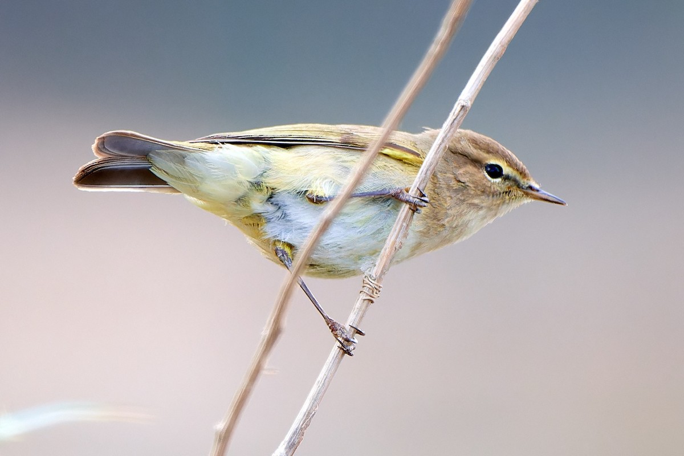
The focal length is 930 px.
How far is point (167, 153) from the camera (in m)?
0.199
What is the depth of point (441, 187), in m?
0.214
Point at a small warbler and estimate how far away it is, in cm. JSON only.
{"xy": [313, 178], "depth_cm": 20.7}
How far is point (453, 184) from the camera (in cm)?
21.6
